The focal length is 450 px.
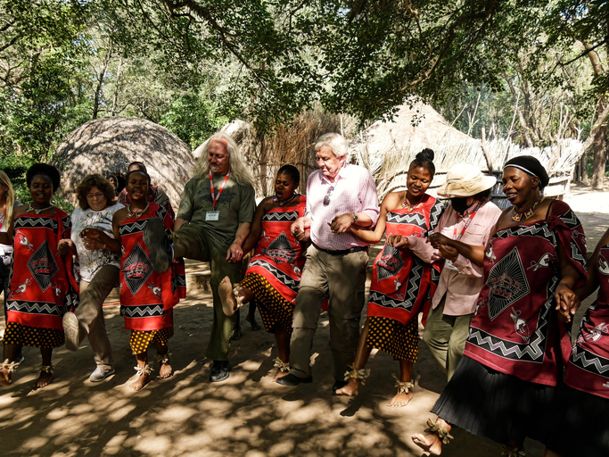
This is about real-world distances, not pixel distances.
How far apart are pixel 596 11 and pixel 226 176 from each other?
4.35 metres

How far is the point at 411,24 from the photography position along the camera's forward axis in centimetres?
810

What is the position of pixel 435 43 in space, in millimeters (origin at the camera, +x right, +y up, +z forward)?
(2079, 2935, 7089)

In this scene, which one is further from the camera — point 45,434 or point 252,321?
point 252,321

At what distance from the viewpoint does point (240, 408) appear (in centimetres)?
357

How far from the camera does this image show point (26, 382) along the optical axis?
4.06 m

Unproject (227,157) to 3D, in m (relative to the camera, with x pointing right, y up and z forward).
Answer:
(-0.71, 0.66, 4.11)

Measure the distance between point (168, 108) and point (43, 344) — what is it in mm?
24698

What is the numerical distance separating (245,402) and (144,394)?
2.94ft

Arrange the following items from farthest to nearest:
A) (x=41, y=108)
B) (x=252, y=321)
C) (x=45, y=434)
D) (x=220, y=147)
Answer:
(x=41, y=108) > (x=252, y=321) > (x=220, y=147) > (x=45, y=434)

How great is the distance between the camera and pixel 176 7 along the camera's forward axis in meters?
6.30

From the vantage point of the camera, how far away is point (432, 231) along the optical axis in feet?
11.5

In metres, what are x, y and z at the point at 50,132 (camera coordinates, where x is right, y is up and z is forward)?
(-8.21, 3.10, 14.33)

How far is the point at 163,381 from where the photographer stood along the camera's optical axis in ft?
13.3

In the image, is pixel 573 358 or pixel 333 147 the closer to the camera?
pixel 573 358

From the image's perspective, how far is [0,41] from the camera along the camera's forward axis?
46.7 feet

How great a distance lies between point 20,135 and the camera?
548 inches

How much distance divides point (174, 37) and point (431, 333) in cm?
667

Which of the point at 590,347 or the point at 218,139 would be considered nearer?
the point at 590,347

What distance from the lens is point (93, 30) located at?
21.9m

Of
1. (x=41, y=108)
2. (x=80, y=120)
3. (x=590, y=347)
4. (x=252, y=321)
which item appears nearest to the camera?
(x=590, y=347)

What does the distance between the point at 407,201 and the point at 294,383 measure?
1.71 m

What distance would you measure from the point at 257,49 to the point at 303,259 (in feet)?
13.1
